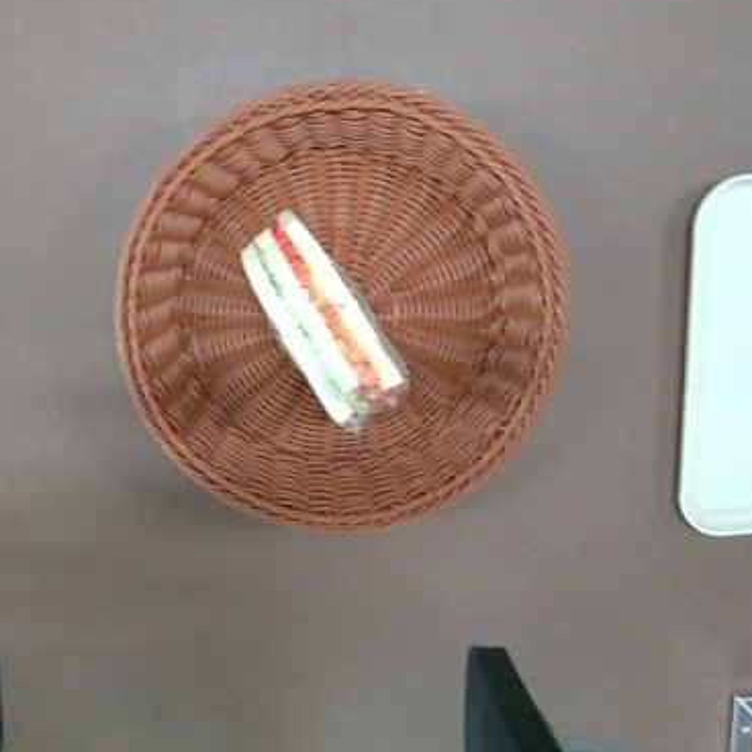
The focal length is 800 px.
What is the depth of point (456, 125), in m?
0.480
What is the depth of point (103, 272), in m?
0.559
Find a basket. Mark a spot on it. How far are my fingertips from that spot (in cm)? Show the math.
Where the fingertips would meet: at (239, 658), depth: about 16.3 cm
Basket: at (407, 191), depth: about 53.4 cm
Ahead = object depth - fingertip depth = 53.4 - 16.3 = 37.1 cm
Right of the fingertips: about 8.6 cm
Down from the fingertips: about -19.7 cm
Straight-line distance = sqrt(ahead^2 + right^2 + down^2) = sqrt(37.1^2 + 8.6^2 + (-19.7)^2) = 42.9 cm
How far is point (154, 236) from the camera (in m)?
0.503
